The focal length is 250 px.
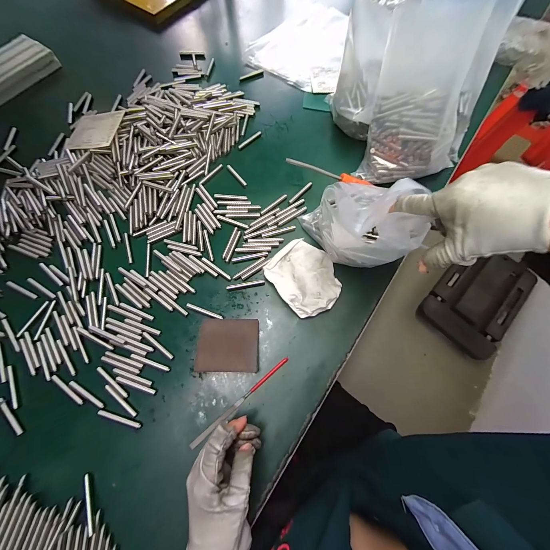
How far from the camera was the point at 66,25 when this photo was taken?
62.5 centimetres

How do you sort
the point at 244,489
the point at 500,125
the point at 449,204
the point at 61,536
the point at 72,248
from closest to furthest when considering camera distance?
the point at 449,204
the point at 244,489
the point at 61,536
the point at 72,248
the point at 500,125

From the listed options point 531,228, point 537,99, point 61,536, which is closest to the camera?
point 531,228

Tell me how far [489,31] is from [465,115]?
0.106 meters

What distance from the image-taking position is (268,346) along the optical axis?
0.360m

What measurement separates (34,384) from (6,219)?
0.943 ft

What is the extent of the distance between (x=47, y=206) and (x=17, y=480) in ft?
1.317

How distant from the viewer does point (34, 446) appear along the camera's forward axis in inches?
12.49

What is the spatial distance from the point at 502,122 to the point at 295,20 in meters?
1.139

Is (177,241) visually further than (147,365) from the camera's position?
Yes

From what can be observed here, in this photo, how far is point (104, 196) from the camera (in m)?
0.449

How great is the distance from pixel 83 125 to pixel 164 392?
54.0cm

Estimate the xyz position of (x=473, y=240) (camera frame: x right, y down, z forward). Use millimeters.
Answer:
(171, -30, 215)

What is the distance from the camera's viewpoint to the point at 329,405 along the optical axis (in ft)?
1.794

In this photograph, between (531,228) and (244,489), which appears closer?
(531,228)

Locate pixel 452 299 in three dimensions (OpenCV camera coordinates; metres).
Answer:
(0.768, 0.106, 1.080)

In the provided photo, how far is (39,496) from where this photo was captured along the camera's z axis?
30.0cm

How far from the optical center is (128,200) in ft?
1.438

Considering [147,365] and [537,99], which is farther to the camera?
[537,99]

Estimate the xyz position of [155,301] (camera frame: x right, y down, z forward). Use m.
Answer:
(-0.182, 0.041, 0.380)

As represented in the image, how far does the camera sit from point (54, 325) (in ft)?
1.214

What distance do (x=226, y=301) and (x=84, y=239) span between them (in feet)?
0.874

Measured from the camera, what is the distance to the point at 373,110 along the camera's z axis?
40.1 cm
